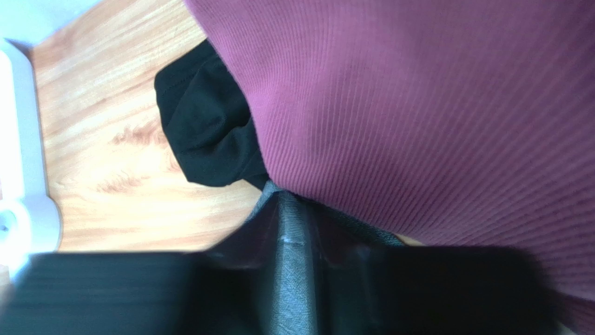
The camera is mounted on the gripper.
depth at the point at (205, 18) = 0.11 m
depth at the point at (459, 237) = 0.10 m
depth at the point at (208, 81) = 0.17 m
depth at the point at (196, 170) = 0.17 m
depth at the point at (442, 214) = 0.10 m
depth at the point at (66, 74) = 0.28 m
